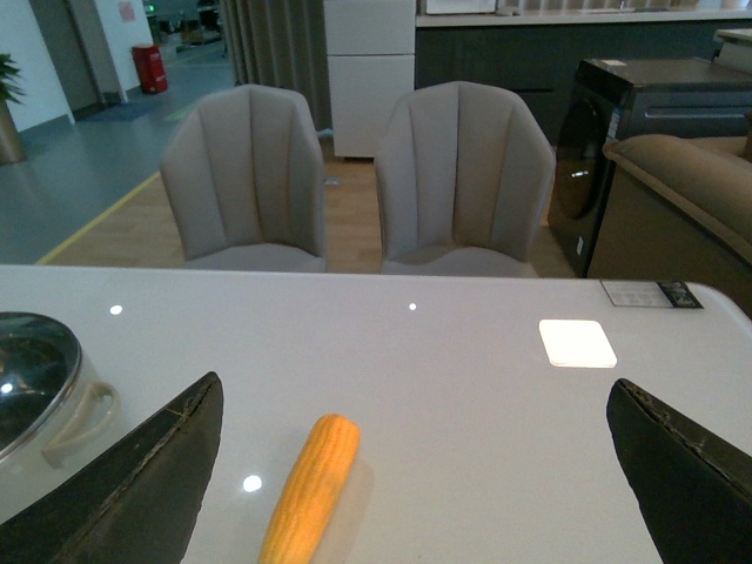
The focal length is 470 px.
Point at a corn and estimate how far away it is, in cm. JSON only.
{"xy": [317, 478], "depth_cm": 41.8}
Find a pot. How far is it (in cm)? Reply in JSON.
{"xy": [61, 416], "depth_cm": 37.6}
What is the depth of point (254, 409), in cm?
55.4
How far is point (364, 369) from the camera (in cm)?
61.9
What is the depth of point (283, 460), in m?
0.489
